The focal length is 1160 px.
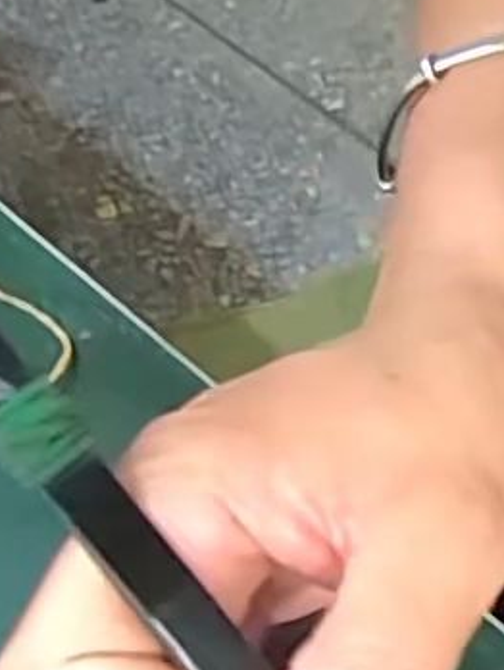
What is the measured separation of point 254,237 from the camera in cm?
119.5

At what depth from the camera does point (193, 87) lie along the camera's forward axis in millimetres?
1278

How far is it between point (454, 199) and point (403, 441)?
0.251 feet

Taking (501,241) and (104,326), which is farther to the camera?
(104,326)

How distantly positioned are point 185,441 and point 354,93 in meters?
1.143

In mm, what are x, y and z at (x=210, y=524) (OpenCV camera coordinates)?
(-6, 29, 178)

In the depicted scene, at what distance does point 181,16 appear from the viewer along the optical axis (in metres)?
1.337

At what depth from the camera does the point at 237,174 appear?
1.234 m

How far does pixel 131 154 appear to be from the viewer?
1.236 m

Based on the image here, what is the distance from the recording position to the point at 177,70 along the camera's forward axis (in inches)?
50.82

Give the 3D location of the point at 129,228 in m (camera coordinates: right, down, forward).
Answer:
(-0.124, -0.106, 1.190)

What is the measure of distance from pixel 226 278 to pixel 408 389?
978 millimetres

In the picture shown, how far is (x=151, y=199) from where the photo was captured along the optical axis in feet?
3.980

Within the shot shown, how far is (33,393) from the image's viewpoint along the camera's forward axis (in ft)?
0.556

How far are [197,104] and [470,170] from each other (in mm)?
1046

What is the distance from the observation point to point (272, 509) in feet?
0.597

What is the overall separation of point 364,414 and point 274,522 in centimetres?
2.3

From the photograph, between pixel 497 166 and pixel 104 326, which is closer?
pixel 497 166

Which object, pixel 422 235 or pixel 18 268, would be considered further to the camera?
pixel 18 268

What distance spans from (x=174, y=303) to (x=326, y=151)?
242mm

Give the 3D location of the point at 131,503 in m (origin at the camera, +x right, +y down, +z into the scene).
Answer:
(-0.018, 0.026, 0.176)
